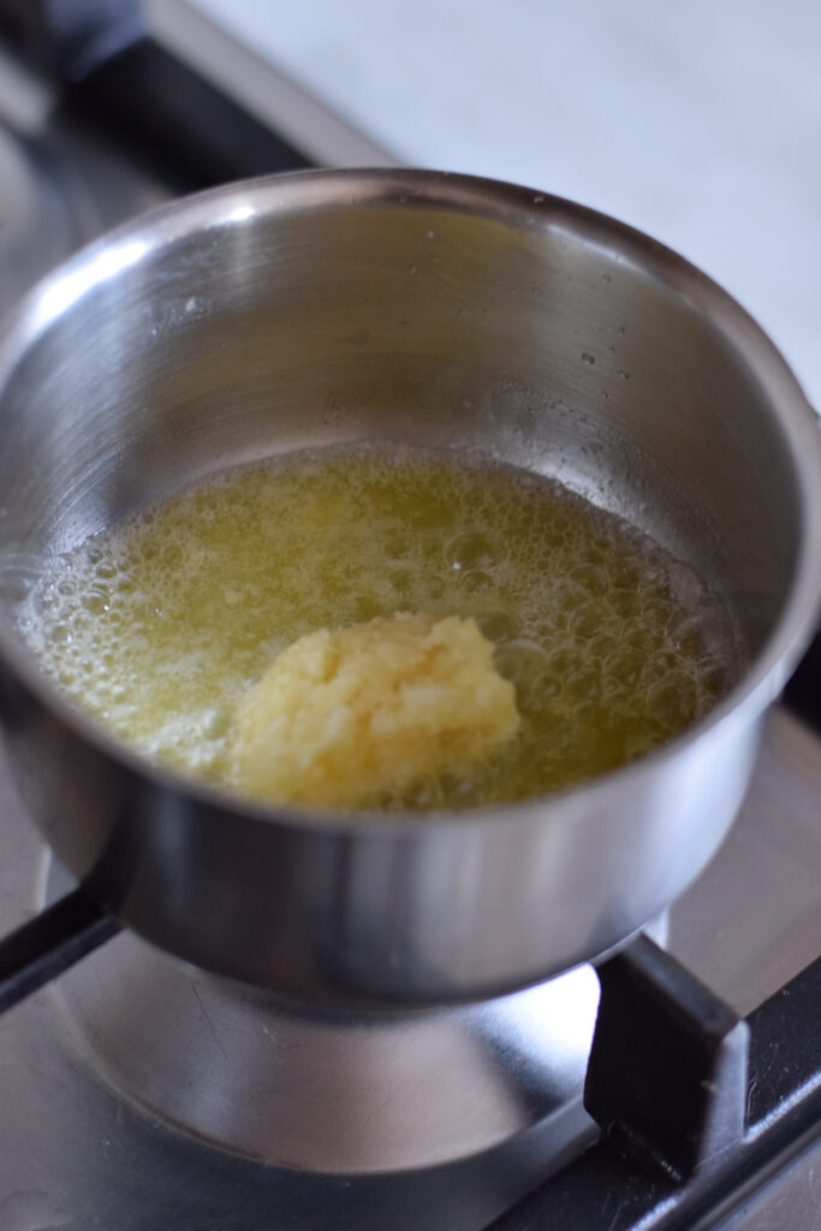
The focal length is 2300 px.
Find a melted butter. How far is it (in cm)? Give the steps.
Pixel: (364, 564)
Opposite edges: (40, 588), (724, 628)
Span in pixels = sqrt((724 - 40)^2 + (628 - 588)^2) = 685 px
Physical span ≈ 12.3 cm
Distance from the camera = focal length * physical span / span in pixels = 2300 * 12.3 / 685 = 41.3 cm
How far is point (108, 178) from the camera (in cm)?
54.1
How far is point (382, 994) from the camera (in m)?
0.324
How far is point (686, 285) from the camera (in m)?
0.380
